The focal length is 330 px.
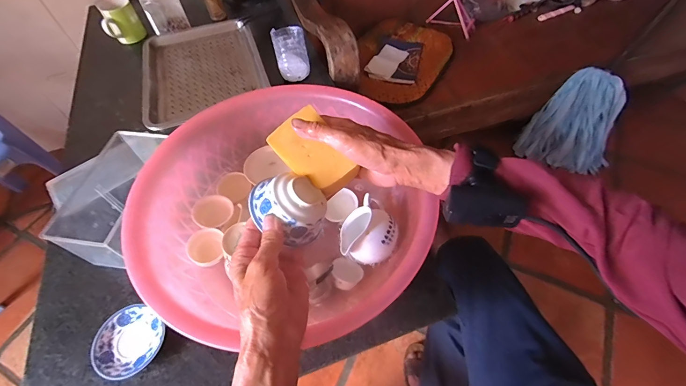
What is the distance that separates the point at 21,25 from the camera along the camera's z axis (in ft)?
3.404

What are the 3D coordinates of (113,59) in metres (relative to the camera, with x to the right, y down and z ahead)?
(-0.609, -0.353, 0.862)

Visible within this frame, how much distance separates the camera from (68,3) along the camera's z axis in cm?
101.9

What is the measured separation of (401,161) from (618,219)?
0.666 ft

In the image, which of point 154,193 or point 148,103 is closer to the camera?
point 154,193

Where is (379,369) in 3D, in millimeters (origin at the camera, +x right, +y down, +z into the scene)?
(97, 468, 862)

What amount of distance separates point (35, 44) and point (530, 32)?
169.2 cm

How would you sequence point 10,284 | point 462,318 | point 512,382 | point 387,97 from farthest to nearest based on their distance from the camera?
point 10,284 > point 387,97 > point 462,318 > point 512,382

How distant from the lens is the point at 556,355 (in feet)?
1.587

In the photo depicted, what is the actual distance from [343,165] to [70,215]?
0.433 metres

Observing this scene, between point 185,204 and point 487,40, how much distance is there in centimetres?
114.2

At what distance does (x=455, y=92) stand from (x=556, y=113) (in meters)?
0.350

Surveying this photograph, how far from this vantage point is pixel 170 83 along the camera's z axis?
739 millimetres

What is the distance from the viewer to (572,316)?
921 millimetres

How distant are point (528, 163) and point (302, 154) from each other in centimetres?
23.1

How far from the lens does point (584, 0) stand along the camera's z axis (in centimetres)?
131.3

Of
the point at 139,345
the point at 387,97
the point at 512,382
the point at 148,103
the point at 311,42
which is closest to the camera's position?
the point at 139,345

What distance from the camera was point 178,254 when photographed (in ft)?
1.501

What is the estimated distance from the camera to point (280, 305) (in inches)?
11.34

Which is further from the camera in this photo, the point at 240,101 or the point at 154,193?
the point at 240,101

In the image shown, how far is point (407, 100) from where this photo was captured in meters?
0.960

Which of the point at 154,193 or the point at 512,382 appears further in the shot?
the point at 512,382

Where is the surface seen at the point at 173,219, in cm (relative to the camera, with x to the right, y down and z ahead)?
(-24.8, 3.9, 47.6)
